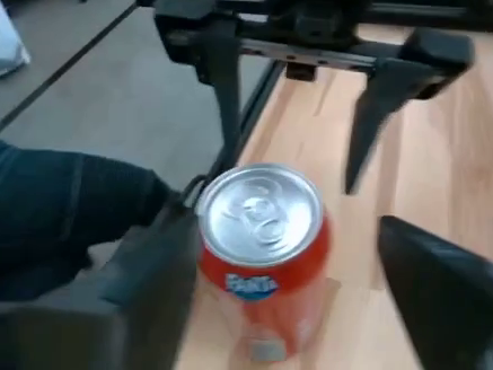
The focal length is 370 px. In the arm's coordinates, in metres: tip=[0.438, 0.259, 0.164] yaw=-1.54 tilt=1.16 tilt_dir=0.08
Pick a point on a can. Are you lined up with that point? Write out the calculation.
Can: pixel (256, 250)
Spot straight below the gripper: below the picture
Gap right in the picture ≈ -0.014 m
Gap up in the picture ≈ 0.015 m
Picture right, in the arm's axes = (cos(yaw), sin(yaw)) = (cos(-1.54), sin(-1.54)) = (0.031, -1.000)
Picture up, in the arm's axes = (-sin(yaw), cos(yaw)) = (1.000, 0.031)
Move = gap right × picture right + gap up × picture up = -0.014 × (0.031, -1.000) + 0.015 × (1.000, 0.031) = (0.015, 0.014) m
Goal = tip + move = (0.438, 0.259) + (0.015, 0.014) = (0.453, 0.273) m
Length of the move = √(0.015² + 0.014²) = 0.021 m
Lined up (within 0.02 m)? 0.021 ≥ 0.02, so no
